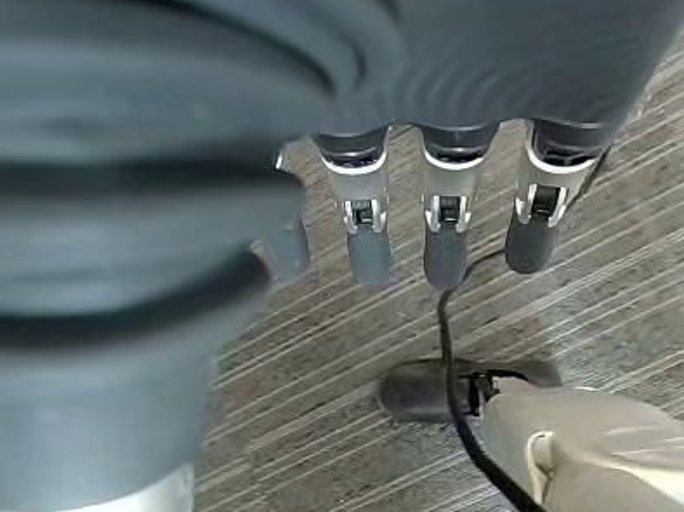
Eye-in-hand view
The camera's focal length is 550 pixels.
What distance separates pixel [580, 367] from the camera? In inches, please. Maybe 21.1in.
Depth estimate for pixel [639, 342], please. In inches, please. Close to 20.7in.
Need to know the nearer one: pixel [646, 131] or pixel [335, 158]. Pixel [335, 158] is closer to the camera.
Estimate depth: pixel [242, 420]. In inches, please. That's 24.1in.
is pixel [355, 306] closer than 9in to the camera Nope.
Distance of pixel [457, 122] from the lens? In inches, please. The depth is 3.9in.
